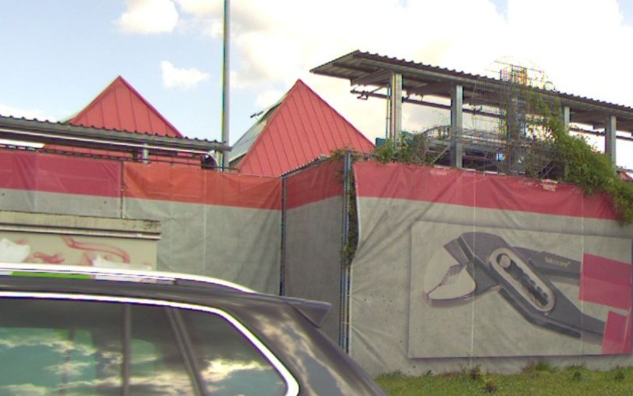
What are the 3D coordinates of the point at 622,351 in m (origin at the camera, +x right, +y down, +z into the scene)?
(7.01, 3.34, 16.66)

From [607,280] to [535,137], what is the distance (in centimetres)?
363

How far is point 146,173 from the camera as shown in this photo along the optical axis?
628 inches

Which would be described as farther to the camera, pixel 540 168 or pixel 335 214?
pixel 540 168

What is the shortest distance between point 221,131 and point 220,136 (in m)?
0.16

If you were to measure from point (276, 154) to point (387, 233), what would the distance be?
30.4 meters

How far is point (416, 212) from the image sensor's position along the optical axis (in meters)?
14.7

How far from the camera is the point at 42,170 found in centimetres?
1516

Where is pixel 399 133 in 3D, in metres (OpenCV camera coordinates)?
(1.65, -1.20, 15.10)

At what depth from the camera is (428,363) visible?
8.74ft

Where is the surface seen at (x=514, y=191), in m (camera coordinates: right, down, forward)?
(4.17, -0.13, 15.73)

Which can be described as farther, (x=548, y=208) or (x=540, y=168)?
(x=540, y=168)

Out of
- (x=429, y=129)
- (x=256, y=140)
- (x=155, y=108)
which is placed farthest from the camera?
(x=256, y=140)

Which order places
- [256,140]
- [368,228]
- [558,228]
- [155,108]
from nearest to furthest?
[368,228] < [558,228] < [155,108] < [256,140]

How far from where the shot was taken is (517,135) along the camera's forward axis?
15.8 m

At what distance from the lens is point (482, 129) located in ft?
51.4

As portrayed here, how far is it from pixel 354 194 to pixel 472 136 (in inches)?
123

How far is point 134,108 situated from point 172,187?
16402 mm

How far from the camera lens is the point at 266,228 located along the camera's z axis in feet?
55.4

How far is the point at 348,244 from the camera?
45.9 ft

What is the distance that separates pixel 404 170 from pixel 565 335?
5.17 metres

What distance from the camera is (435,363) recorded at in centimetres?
278
